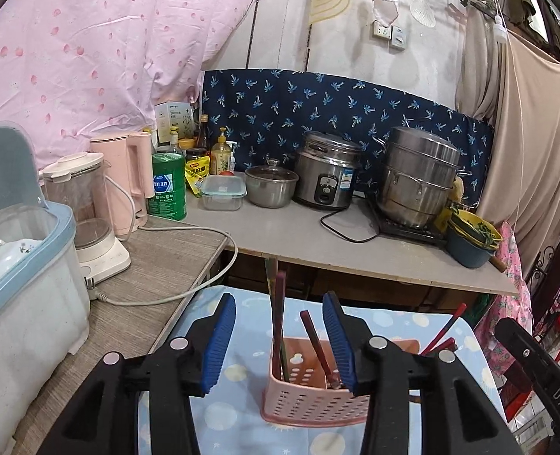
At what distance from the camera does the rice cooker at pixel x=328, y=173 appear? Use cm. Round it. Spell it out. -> seventy-nine centimetres
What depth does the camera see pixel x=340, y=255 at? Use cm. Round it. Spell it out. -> sixty-two centimetres
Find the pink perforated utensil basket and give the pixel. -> x=308, y=391
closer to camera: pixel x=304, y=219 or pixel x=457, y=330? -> pixel x=457, y=330
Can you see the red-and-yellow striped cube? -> nope
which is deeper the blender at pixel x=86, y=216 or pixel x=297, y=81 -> pixel x=297, y=81
